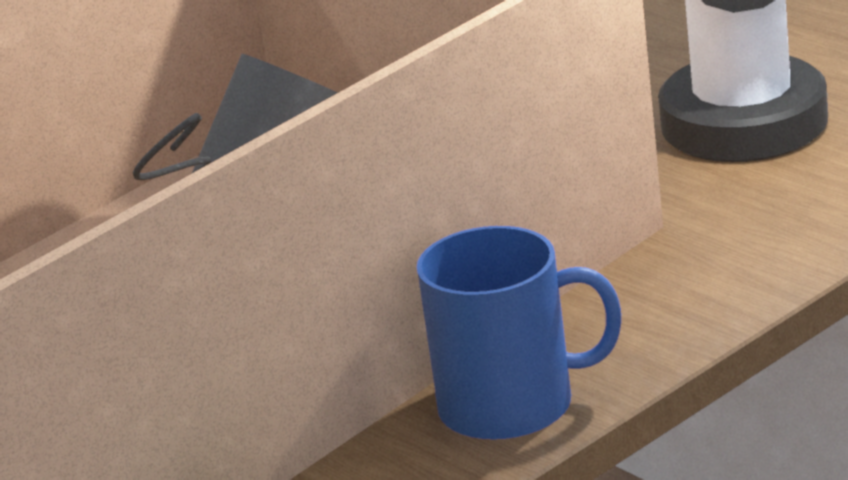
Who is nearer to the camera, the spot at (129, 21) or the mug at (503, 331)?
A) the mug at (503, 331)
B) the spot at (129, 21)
A

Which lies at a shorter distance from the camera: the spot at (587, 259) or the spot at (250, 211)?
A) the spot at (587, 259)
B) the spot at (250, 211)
B

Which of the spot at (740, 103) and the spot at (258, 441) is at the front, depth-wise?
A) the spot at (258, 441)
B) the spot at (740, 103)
A

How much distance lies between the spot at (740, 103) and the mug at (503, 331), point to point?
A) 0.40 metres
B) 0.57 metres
A

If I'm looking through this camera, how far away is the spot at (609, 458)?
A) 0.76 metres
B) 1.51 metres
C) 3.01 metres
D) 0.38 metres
B

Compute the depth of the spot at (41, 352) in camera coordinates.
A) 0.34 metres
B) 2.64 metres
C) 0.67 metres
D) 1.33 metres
D

